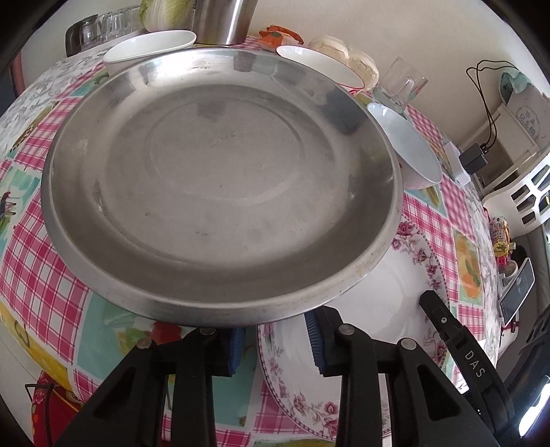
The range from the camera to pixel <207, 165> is 119 mm.
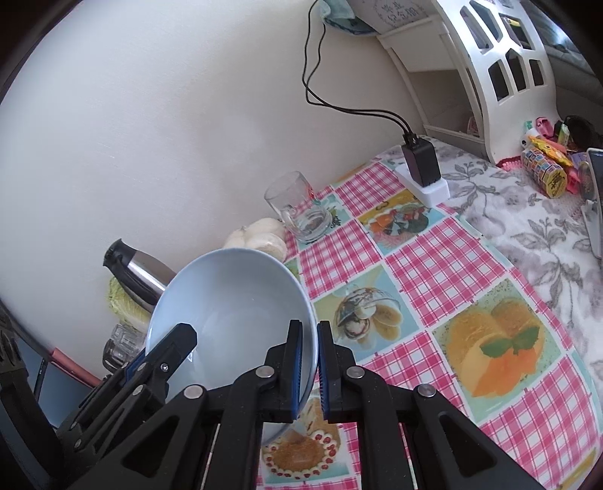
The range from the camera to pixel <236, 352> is 142 mm.
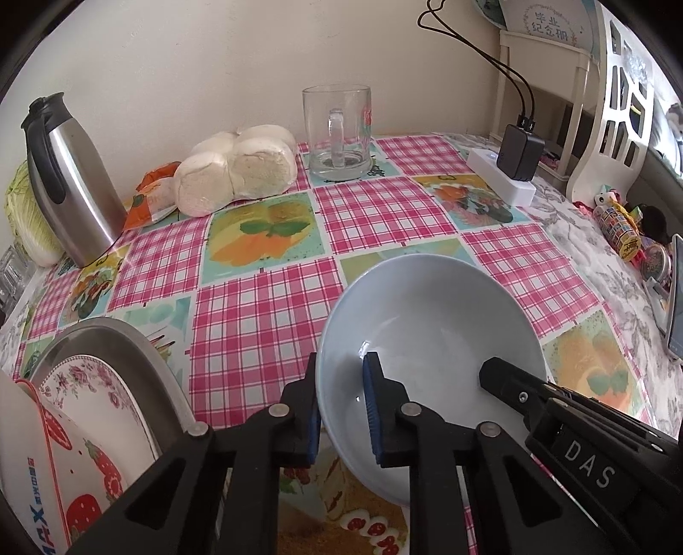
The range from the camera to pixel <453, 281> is 132 mm.
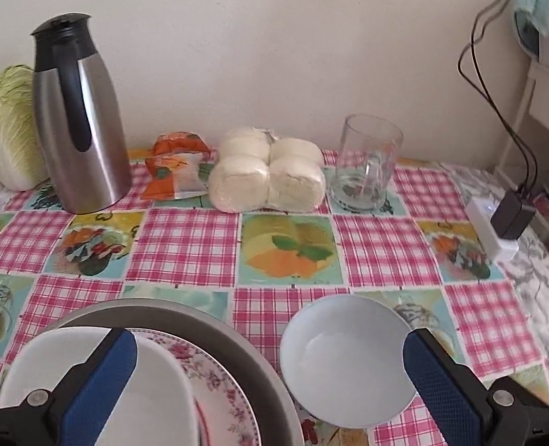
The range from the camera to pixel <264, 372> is 193 mm.
